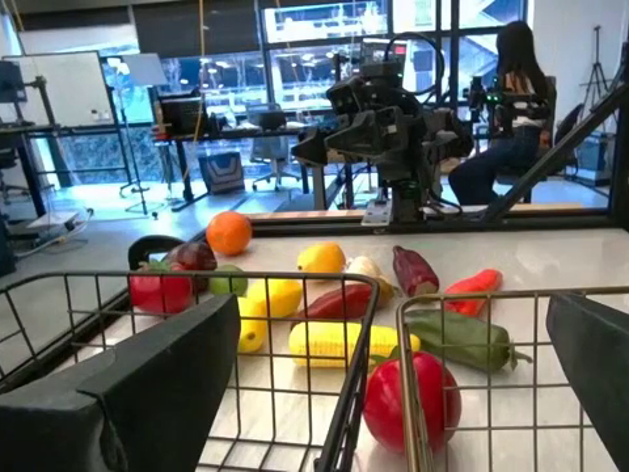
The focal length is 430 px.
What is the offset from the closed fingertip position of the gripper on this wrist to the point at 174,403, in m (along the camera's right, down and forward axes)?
(-0.045, 0.010, -0.030)

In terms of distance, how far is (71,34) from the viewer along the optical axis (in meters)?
5.063

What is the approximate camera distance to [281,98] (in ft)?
15.579

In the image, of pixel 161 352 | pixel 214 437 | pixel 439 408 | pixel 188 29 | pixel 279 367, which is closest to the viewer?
pixel 161 352

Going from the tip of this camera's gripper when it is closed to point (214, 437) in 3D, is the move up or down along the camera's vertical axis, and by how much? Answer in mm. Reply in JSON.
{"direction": "down", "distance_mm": 135}

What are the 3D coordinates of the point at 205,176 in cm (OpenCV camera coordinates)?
(-124.2, -68.7, 503.2)

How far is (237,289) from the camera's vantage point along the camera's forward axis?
1.797 ft

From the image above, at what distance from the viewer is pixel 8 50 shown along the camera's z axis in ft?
16.709

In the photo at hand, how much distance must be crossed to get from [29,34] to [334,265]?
239.93 inches

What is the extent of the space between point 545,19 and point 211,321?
5.163 meters

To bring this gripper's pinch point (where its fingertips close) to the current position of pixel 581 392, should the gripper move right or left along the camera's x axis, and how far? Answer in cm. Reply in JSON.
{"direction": "right", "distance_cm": 3.8}

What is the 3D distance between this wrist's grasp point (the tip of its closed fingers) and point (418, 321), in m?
0.329

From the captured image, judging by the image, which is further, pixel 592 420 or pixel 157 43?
pixel 157 43

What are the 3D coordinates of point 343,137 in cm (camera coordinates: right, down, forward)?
(3.9, -12.7, 54.3)

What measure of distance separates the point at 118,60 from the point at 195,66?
2.826 feet

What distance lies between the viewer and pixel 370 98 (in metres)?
0.598

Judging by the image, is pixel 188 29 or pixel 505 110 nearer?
pixel 505 110

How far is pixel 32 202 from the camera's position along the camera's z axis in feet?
15.101

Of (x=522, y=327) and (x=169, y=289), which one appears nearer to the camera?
(x=522, y=327)

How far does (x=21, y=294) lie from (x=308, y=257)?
9.896 feet

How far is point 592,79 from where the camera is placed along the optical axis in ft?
13.689

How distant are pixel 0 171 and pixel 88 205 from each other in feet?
2.650

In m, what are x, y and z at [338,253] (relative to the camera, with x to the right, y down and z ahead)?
(0.035, 0.024, 0.589)

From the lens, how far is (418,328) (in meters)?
0.411

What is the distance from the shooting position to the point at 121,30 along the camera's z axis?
4.960 meters

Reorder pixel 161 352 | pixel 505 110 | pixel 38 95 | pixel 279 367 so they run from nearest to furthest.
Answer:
1. pixel 161 352
2. pixel 279 367
3. pixel 505 110
4. pixel 38 95

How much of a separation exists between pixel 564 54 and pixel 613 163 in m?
4.445
